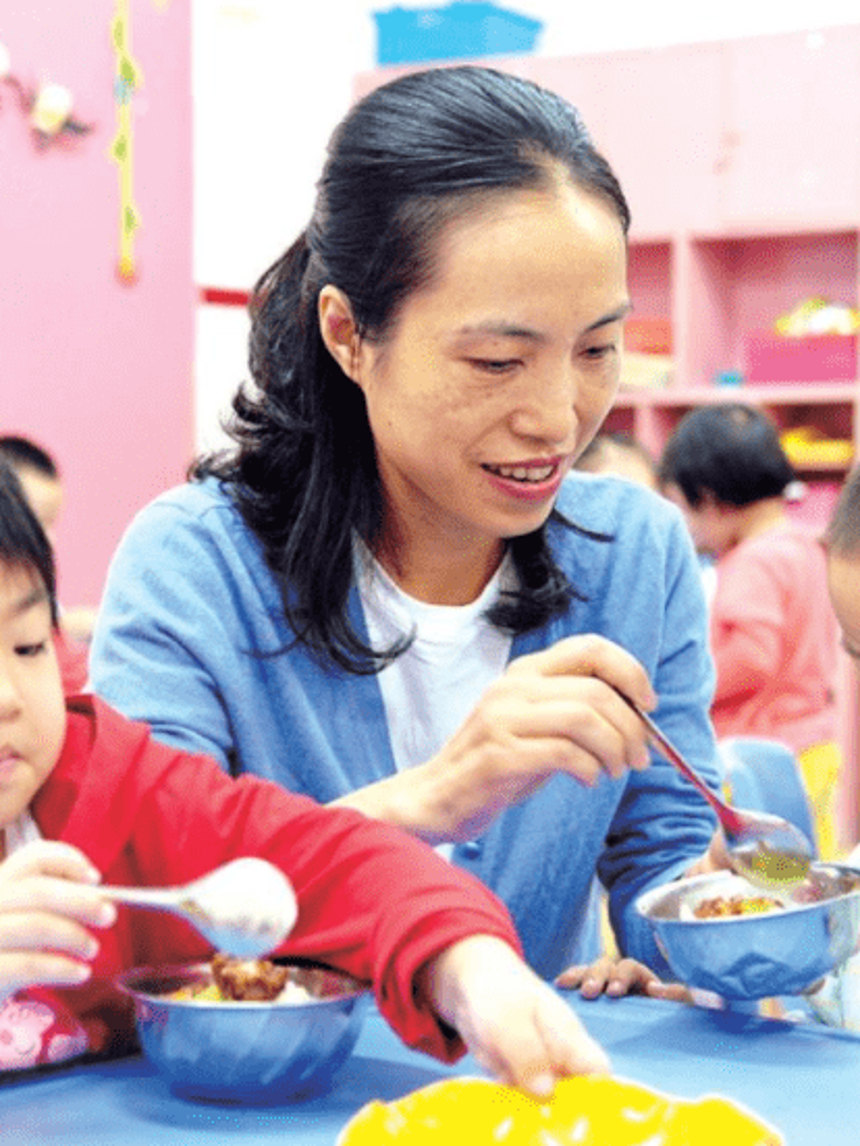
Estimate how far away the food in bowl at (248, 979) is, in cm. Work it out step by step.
Endpoints: (168, 994), (309, 994)
True span: about 8.6 cm
Span in pixels = 309 - 168 = 141 px
Focal length: about 1770 px
Distance from the camera = focal length * true span / span in pixels = 1770 * 8.6 / 141 = 108.0 cm
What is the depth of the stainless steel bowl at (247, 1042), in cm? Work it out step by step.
Endpoints: (133, 1006), (374, 1009)
True span: about 13.5 cm
Span in pixels = sqrt((374 - 133)^2 + (1009 - 1006)^2) = 241 px
Distance from the camera = focal length * true span / span in pixels = 1770 * 13.5 / 241 = 99.1 cm
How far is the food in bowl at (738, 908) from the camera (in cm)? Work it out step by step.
Endpoints: (692, 909), (781, 902)
True span: about 6.5 cm
Span in pixels = sqrt((781 - 692)^2 + (909 - 902)^2) = 89 px
Distance from the camera = focal length * true span / span in pixels = 1770 * 6.5 / 89 = 129.3 cm
